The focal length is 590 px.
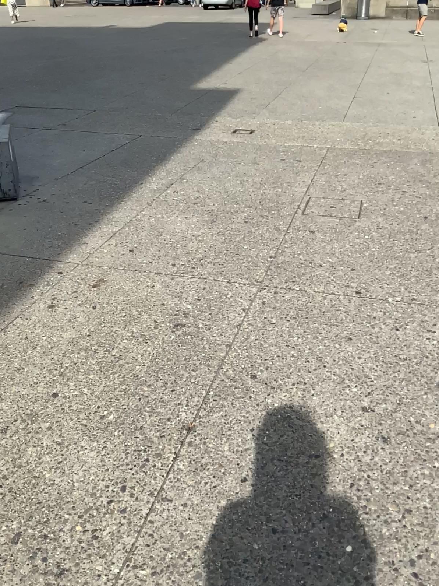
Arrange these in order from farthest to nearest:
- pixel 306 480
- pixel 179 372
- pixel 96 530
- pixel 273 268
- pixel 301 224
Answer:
pixel 301 224 > pixel 273 268 > pixel 179 372 > pixel 306 480 > pixel 96 530

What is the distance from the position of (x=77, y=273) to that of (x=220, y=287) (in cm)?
85

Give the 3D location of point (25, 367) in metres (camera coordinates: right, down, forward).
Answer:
(-0.85, 0.33, 2.59)

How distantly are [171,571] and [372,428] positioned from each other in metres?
0.93

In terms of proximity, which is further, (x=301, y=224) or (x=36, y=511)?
(x=301, y=224)

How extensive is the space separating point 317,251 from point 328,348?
108cm

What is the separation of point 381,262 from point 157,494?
2.09 metres

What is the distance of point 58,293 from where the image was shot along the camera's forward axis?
3.20 meters

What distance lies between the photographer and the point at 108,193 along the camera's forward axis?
461cm

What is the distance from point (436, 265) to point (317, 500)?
1970 mm

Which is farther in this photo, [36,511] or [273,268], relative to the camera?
[273,268]

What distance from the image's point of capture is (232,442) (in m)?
2.17

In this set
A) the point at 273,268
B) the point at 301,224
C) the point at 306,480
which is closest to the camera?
the point at 306,480

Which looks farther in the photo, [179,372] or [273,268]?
[273,268]

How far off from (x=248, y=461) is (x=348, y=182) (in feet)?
10.5

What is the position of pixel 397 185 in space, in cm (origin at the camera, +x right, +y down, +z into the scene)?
(143, -86, 466)

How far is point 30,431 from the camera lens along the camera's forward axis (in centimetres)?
223

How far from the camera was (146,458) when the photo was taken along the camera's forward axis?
82.5 inches

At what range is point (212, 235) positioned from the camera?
3.87m

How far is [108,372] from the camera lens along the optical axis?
2545 millimetres

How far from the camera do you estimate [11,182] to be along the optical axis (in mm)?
4478

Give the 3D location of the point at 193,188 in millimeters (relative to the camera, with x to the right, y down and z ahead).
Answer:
(-207, -841, 4694)

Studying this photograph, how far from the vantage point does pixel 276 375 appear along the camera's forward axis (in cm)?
251
